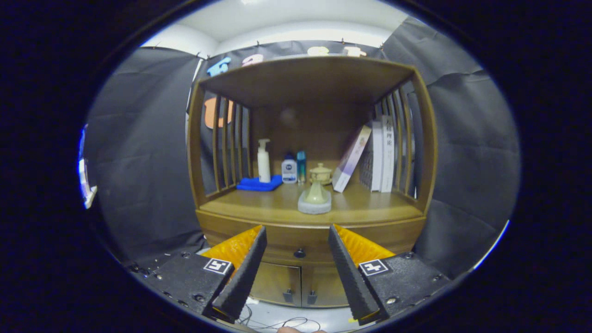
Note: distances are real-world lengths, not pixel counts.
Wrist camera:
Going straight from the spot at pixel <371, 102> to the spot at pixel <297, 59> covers 37.9 centimetres.
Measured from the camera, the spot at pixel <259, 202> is 37.8 centimetres away.
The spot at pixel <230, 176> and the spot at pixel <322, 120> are 42.7 centimetres apart.
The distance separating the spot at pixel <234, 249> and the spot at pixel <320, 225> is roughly 18.7 centimetres.
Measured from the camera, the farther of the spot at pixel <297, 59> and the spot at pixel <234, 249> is the spot at pixel <297, 59>.
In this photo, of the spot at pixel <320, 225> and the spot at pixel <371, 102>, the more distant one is the spot at pixel <371, 102>.
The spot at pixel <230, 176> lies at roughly 49.3 centimetres from the camera.
